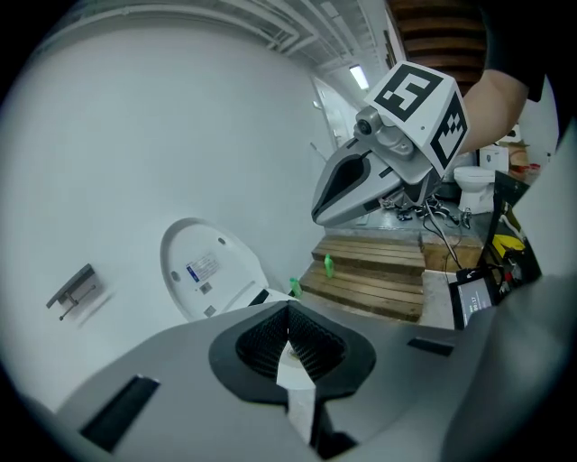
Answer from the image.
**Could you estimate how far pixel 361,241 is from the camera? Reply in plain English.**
I'd estimate 1.286 m.

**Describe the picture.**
A fisheye view from a gripper shows a white-walled room with a raised toilet lid, wooden steps, and a person's arm by another gripper with a black-and-white marker cube.

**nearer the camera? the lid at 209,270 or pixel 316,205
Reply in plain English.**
Pixel 316,205 is closer.

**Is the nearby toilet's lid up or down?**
The lid is up, near the wall.

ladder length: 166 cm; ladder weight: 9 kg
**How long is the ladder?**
166 cm

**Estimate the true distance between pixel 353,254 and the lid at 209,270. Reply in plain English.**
About 1.155 m, straight-line.

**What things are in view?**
Grippers, marker cube, toilets, wooden steps, wall-mounted holder, cables

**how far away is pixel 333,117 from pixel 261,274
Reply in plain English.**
My estimate is 2.555 m.

